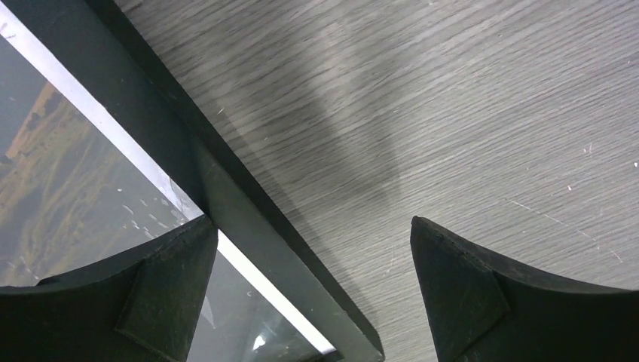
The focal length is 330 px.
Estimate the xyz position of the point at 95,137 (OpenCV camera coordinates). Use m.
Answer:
(-0.089, -0.018, 0.129)

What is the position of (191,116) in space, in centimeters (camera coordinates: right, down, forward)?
(-5.0, -2.6, 12.5)

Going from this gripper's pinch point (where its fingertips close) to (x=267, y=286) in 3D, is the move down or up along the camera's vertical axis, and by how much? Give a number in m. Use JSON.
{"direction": "down", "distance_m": 0.037}

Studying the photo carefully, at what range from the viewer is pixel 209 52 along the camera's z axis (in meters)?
0.123

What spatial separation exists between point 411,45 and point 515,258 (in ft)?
0.479

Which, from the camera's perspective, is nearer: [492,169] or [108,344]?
[108,344]

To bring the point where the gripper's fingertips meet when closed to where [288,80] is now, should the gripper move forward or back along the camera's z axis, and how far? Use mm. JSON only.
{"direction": "back", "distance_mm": 18}

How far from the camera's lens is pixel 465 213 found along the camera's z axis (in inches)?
6.88

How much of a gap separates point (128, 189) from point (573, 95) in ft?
0.669

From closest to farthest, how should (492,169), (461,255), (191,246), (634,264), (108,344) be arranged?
(108,344)
(461,255)
(191,246)
(492,169)
(634,264)

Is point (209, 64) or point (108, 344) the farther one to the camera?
point (209, 64)

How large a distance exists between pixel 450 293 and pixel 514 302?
35mm

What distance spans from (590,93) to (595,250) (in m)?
0.109

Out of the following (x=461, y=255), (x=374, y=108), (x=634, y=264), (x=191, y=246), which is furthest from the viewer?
(x=634, y=264)

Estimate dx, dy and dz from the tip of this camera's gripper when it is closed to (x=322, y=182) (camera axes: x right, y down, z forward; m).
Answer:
(0.004, -0.018, 0.007)

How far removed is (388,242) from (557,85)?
4.27 inches

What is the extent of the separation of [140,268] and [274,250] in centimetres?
7.3

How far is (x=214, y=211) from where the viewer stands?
13.9 centimetres

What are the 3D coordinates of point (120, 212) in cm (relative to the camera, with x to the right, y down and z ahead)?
(-9.1, 1.3, 14.9)

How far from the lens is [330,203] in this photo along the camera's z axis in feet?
0.535

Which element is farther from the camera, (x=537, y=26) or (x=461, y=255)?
(x=537, y=26)

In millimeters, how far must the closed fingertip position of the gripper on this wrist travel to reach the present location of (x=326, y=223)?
21

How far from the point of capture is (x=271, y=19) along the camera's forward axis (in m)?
0.120

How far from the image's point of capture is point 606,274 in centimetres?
21.2

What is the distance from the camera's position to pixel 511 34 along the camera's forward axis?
130 mm

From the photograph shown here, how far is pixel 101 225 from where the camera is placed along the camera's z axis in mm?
152

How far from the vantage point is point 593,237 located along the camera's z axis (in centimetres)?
19.3
